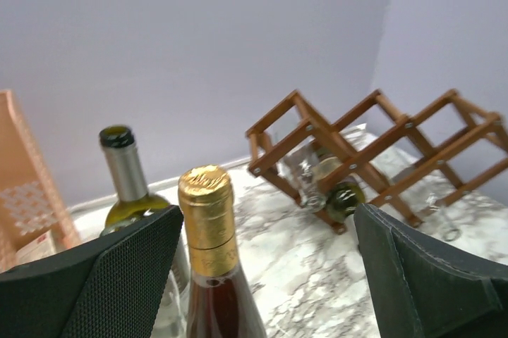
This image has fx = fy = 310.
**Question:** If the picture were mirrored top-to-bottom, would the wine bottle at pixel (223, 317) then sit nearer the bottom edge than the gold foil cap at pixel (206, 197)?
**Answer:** no

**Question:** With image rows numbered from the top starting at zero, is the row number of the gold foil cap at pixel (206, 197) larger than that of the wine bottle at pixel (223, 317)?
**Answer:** no

